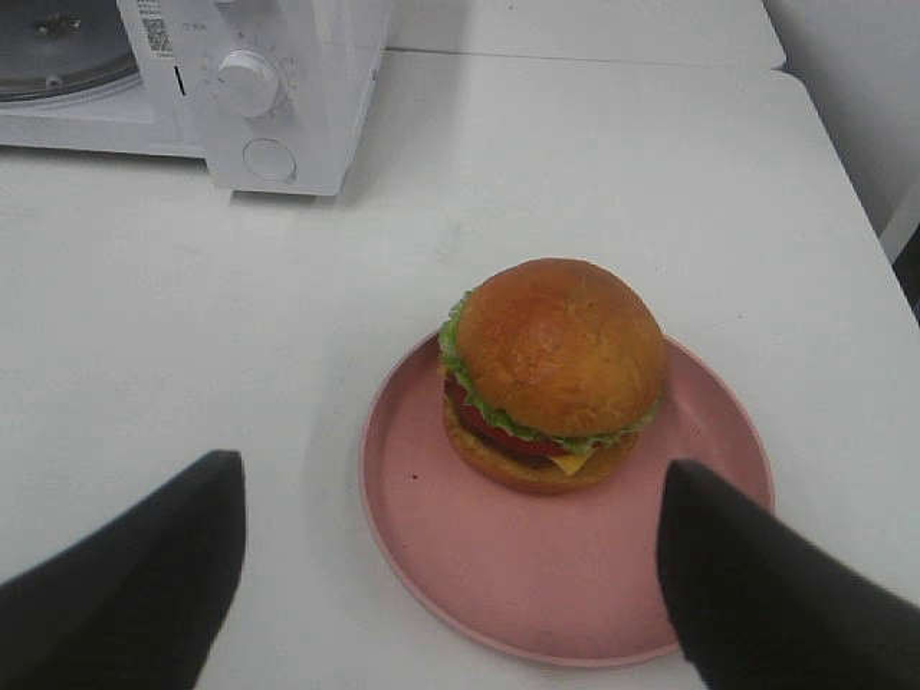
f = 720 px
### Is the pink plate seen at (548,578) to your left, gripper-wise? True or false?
false

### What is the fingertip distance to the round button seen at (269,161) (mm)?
427 millimetres

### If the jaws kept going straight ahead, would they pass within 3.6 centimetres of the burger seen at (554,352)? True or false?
false

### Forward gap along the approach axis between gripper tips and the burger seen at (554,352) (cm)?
20.1 centimetres

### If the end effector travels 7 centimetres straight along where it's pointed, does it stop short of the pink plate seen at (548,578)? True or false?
true

